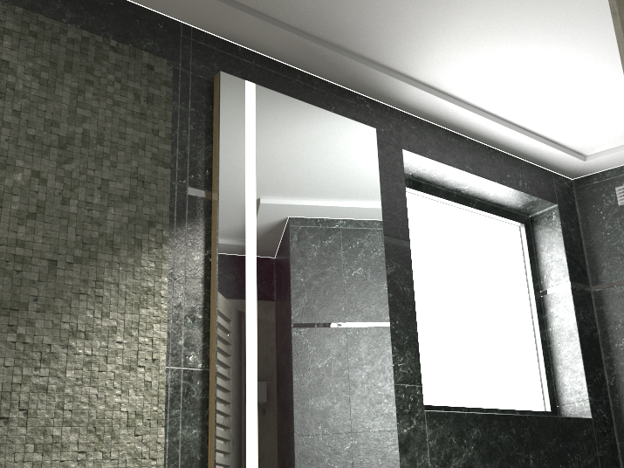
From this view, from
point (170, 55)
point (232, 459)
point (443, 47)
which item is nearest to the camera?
point (232, 459)

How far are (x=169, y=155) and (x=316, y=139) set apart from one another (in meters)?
0.57

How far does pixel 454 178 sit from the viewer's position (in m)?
3.41

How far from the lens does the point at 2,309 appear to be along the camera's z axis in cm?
204

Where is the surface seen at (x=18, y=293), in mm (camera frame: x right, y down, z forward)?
(-725, 150, 2075)

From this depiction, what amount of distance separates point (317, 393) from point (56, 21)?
4.44 feet

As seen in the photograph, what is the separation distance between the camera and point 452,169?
10.9ft

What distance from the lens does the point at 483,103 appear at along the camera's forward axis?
322cm

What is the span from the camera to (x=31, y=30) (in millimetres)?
2339

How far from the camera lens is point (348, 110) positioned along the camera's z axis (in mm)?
3020

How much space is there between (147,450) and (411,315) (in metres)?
1.12

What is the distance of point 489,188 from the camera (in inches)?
139

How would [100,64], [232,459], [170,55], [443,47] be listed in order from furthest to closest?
[443,47] > [170,55] > [100,64] > [232,459]

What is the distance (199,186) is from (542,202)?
6.27 ft

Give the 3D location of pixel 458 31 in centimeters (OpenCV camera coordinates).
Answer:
(54, -74, 275)

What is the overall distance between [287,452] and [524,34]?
1.70 m

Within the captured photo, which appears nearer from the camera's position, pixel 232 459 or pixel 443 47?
pixel 232 459

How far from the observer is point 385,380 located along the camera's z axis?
2624mm

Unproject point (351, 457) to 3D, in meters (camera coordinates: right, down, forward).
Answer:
(0.13, 0.71, 2.44)

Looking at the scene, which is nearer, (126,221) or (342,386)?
(126,221)

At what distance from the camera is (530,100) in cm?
320

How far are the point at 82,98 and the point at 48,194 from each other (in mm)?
331

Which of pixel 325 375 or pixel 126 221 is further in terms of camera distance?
pixel 325 375
